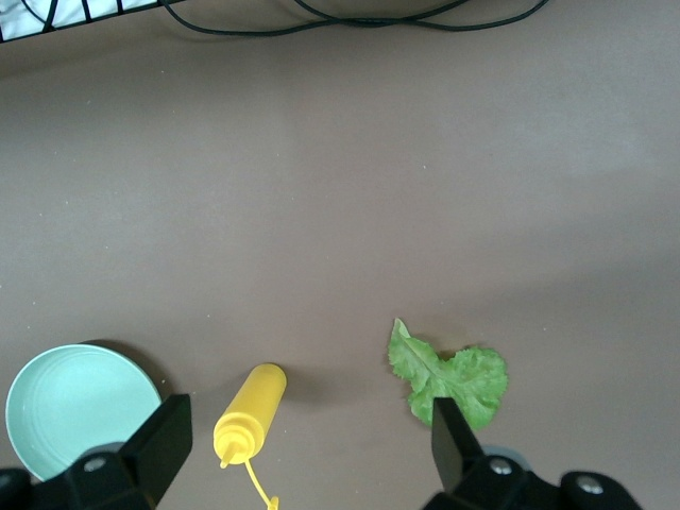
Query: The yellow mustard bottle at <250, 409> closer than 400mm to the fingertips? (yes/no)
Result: yes
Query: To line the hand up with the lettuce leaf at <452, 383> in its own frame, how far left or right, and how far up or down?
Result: 149mm right, 134mm down
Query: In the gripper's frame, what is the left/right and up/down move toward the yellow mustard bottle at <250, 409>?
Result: 77mm left, 114mm down
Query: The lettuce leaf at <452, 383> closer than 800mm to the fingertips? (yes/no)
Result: yes
